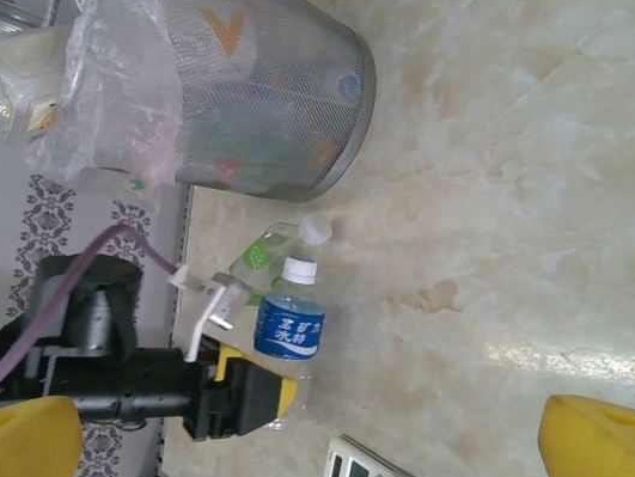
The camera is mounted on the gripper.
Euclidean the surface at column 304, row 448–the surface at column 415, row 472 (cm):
14
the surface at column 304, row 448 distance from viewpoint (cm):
49
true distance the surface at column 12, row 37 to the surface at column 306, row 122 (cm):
24
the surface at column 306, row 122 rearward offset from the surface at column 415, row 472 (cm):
7
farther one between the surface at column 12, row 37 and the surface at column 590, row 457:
surface at column 12, row 37
